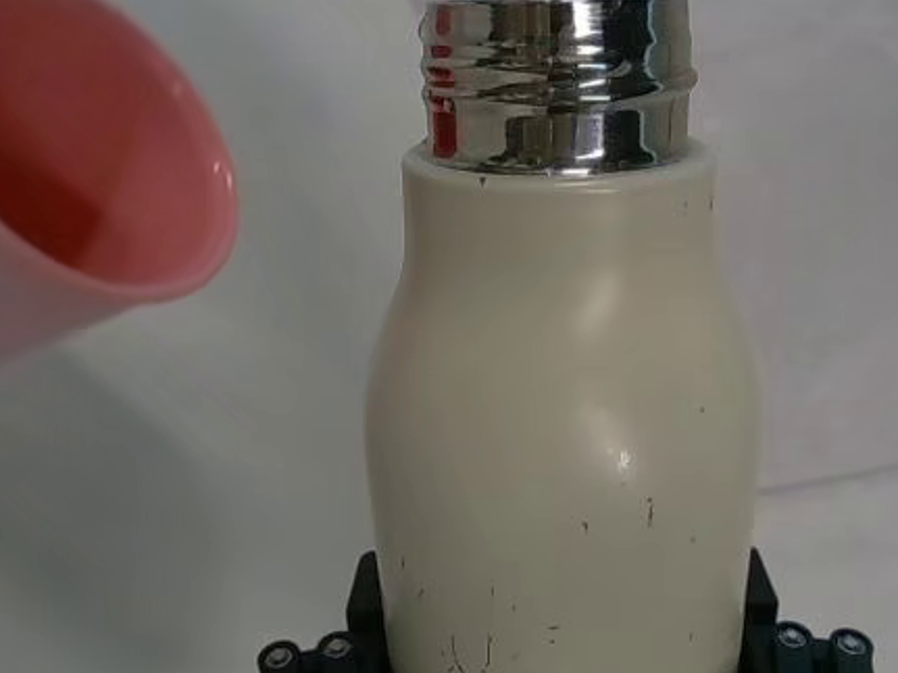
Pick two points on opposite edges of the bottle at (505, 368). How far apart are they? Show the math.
Real size ≈ 5.9 cm
Endpoints: (373, 368), (749, 368)
Size in pixels = 749 − 373 = 376 px
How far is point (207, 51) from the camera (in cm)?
32.5
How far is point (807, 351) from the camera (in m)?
0.49
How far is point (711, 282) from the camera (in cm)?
12.6
